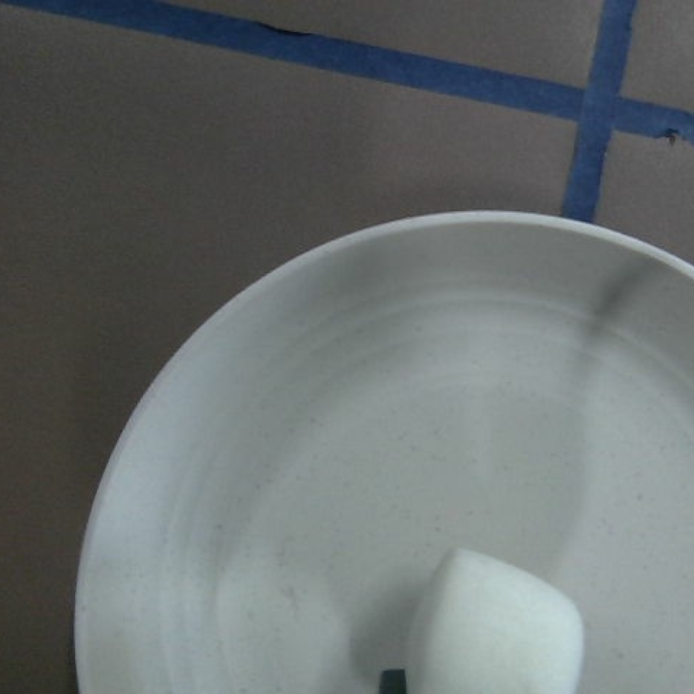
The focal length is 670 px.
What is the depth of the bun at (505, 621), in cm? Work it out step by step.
True span ≈ 3.8 cm
Edges: (412, 621), (581, 621)
Apparent span = 581 − 412 = 169 px
Distance = focal length × true span ÷ apparent span = 670 × 3.8 ÷ 169 = 15.1 cm
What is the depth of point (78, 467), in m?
0.19
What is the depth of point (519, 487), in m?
0.19
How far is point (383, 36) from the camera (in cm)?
19.8
